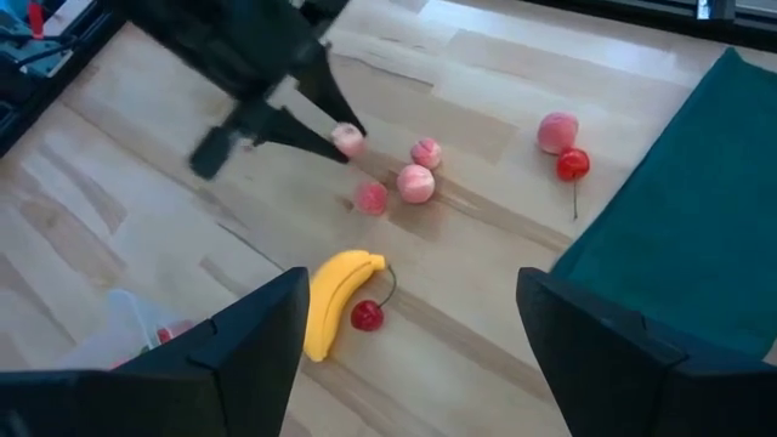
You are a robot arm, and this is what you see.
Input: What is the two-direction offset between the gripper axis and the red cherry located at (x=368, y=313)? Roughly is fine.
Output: left by 26 mm; down by 121 mm
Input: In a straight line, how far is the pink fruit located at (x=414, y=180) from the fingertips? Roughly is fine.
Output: 227 mm
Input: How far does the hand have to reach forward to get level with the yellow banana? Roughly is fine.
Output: 186 mm
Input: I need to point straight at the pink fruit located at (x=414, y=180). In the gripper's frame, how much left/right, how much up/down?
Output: right by 11 mm; down by 31 mm
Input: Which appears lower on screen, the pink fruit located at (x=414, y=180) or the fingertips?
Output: the fingertips
